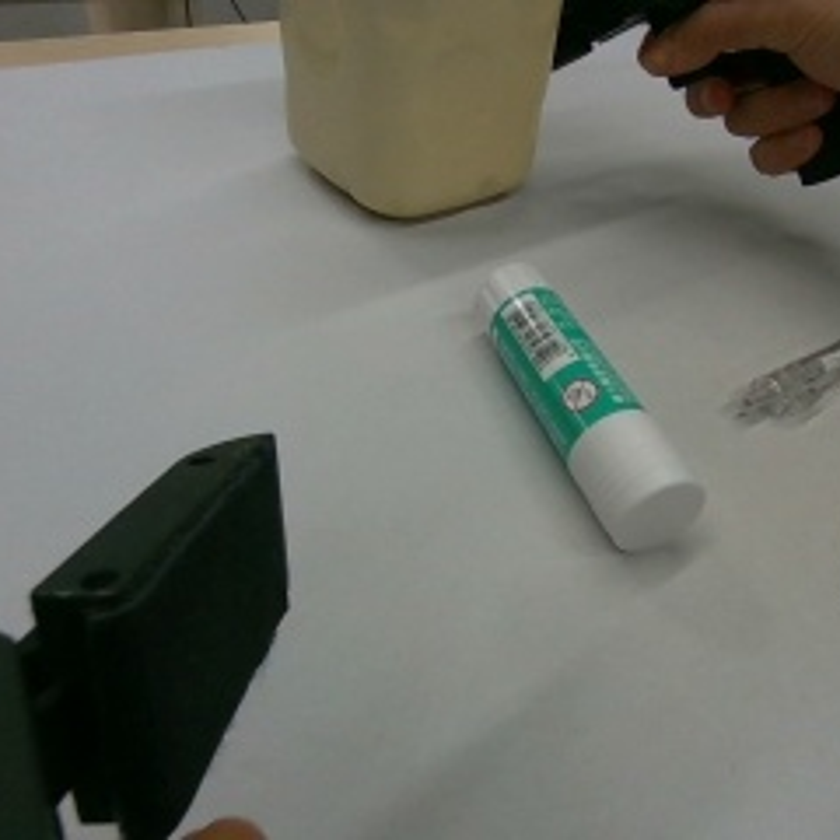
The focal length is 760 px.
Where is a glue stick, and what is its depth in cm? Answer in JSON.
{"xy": [642, 491], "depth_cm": 18.1}
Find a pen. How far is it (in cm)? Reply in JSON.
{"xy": [782, 393], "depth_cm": 24.5}
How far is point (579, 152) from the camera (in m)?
0.376
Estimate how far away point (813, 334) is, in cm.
28.4
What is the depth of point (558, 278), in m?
0.287
